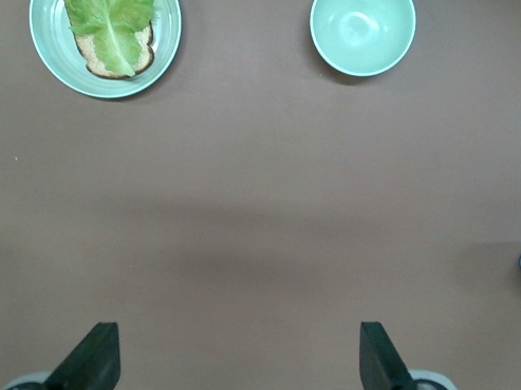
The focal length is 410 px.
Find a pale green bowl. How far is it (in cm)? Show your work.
Position in the image: (363, 13)
Edges: (310, 21), (414, 21)
Size in the image = 414 − 310 = 104 px
Actual size ≈ 13.3 cm
Depth = focal length × actual size ÷ size in the image = 410 × 13.3 ÷ 104 = 52.4 cm
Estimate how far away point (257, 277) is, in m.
0.61
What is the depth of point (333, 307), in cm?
61.7
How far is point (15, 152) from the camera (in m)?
0.58
